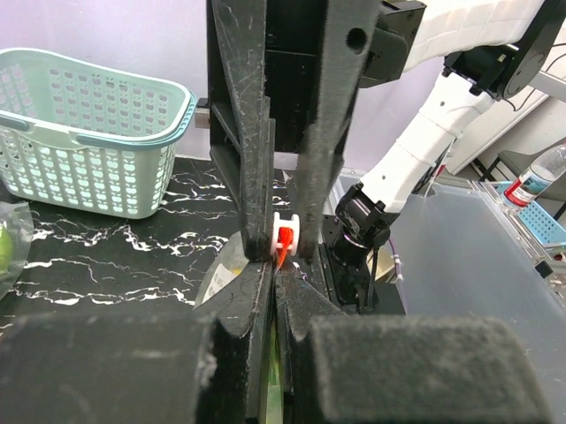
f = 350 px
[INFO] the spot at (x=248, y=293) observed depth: 0.09 metres
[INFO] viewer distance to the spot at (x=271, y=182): 0.12 metres
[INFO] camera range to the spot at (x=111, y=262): 0.50 metres
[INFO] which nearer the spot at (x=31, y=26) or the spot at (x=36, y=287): the spot at (x=36, y=287)
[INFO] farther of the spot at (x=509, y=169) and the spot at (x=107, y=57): the spot at (x=509, y=169)
